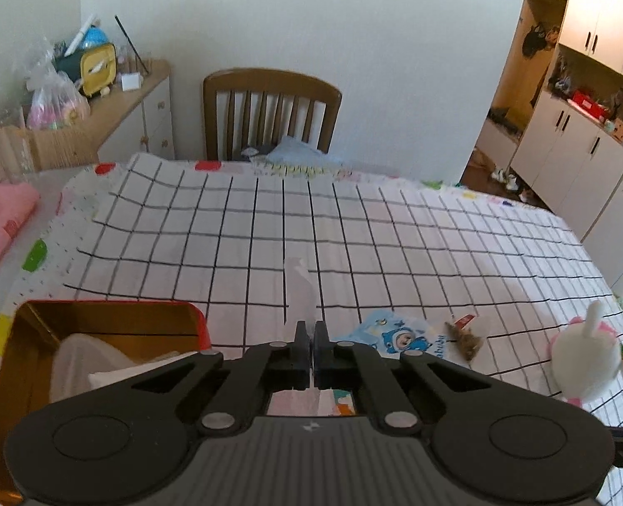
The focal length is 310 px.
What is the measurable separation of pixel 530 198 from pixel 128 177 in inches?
109.13

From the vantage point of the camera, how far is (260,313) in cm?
30.0

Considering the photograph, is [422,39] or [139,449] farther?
[422,39]

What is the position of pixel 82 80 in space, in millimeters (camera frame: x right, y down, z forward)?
(-566, -429, 526)

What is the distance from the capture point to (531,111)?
202.2cm

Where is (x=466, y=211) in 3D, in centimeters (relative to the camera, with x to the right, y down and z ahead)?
(26.8, -7.2, 49.2)

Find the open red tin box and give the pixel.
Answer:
(105, 309)

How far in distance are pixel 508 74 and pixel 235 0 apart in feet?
9.094

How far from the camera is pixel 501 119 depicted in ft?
7.594

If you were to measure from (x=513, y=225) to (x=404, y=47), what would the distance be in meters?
0.798

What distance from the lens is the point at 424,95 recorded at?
1050mm

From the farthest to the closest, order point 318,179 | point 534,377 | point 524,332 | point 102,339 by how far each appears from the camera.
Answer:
point 318,179 > point 524,332 > point 534,377 > point 102,339

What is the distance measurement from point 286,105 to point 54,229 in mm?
837

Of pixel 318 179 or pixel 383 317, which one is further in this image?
pixel 318 179

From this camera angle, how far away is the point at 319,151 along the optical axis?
99.3 cm

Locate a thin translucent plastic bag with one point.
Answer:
(299,287)

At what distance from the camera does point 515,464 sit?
37 mm

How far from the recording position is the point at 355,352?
99 millimetres

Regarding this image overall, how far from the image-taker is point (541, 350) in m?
0.306
